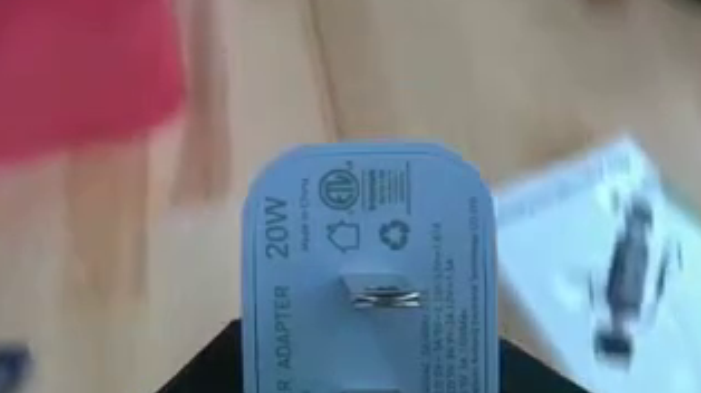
**Please tell me the depth of pixel column 3, row 298 as seen from the camera. (in centimeters)**
32.4

**Which is closer to the camera if you compare the small lavender-grey plug adapter @ column 367, row 331 and pixel column 23, row 179?**
small lavender-grey plug adapter @ column 367, row 331

**Find the distance between pixel column 623, row 90 and the camera. (in centimeters)**
36.6

**pixel column 353, row 298 vs pixel column 137, row 282, which is further away**
pixel column 137, row 282

